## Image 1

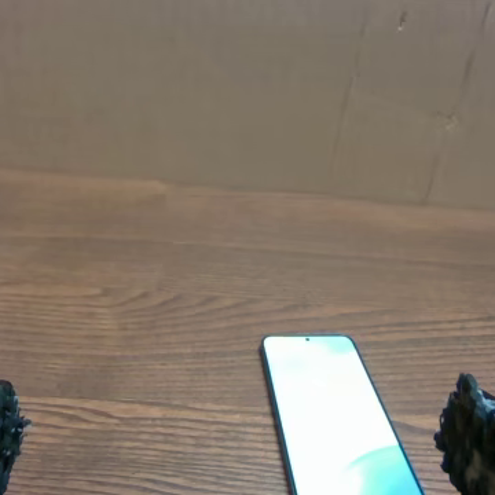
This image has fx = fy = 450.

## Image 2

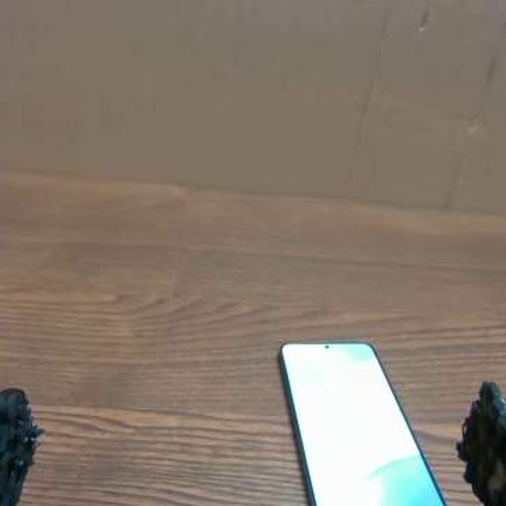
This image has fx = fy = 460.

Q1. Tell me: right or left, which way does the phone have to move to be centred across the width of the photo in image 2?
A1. left

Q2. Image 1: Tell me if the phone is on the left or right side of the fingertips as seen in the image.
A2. right

